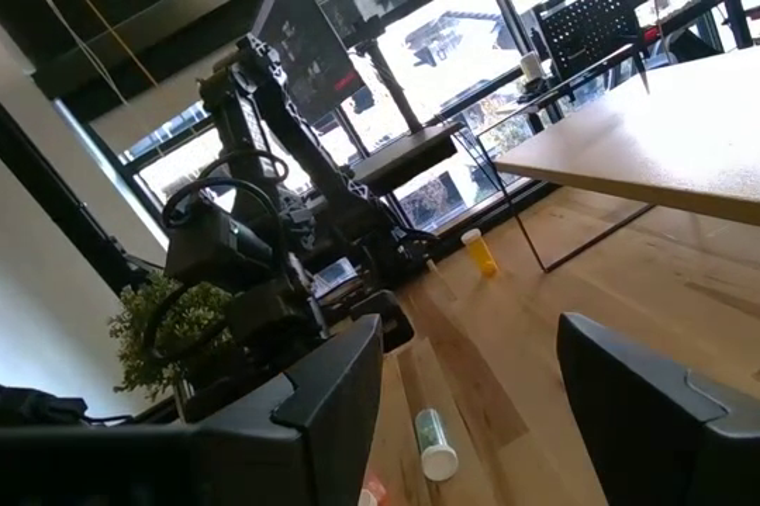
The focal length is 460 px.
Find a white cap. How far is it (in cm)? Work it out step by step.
Pixel: (439, 456)
Edges: (422, 467), (456, 458)
Span in the image = sqrt((456 - 422)**2 + (467 - 458)**2) = 35 px
Actual span ~ 2.6 cm
Depth = focal length * actual span / span in the image = 460 * 2.6 / 35 = 34.2 cm
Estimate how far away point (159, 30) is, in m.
2.827
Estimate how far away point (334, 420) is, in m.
0.069
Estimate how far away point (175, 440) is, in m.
0.035
